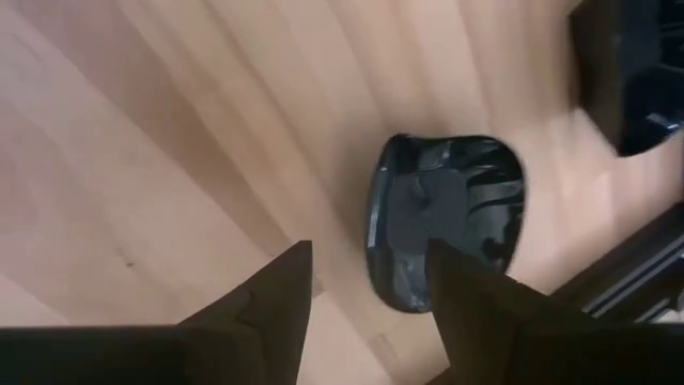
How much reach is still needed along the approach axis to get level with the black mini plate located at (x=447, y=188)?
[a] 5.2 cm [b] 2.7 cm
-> a
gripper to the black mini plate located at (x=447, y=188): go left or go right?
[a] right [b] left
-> a
